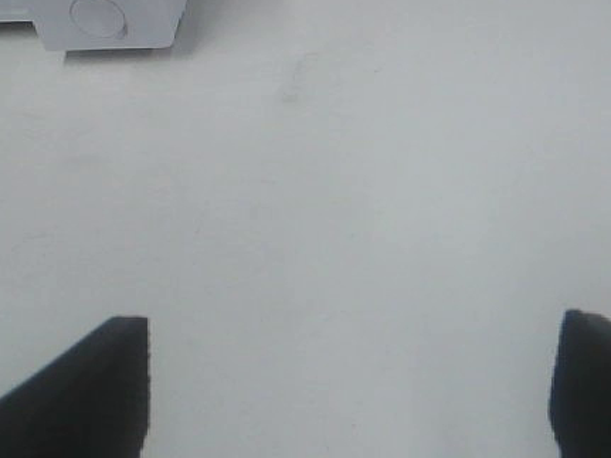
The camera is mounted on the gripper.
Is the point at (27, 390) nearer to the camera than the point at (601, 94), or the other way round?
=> the point at (27, 390)
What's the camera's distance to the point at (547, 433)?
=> 0.351 metres
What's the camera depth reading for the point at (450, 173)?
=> 0.451 metres
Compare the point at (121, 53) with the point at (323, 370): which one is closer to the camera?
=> the point at (323, 370)
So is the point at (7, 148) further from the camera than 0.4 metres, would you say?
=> yes
